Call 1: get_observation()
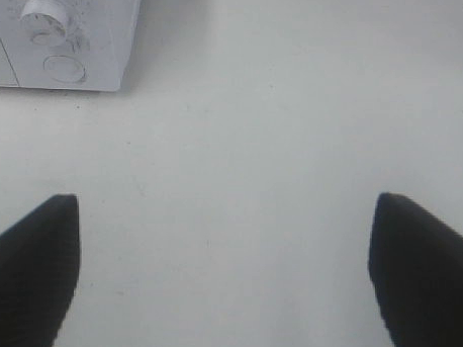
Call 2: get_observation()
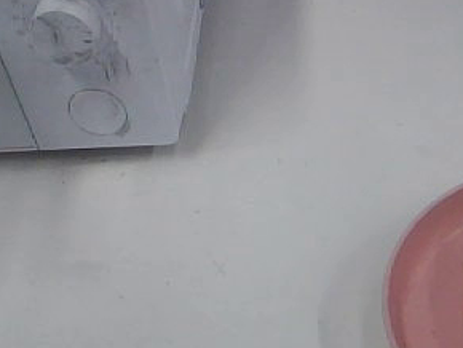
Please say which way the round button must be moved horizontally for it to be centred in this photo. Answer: Right.
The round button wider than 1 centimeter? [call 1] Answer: Yes.
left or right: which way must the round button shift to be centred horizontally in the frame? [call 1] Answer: Right.
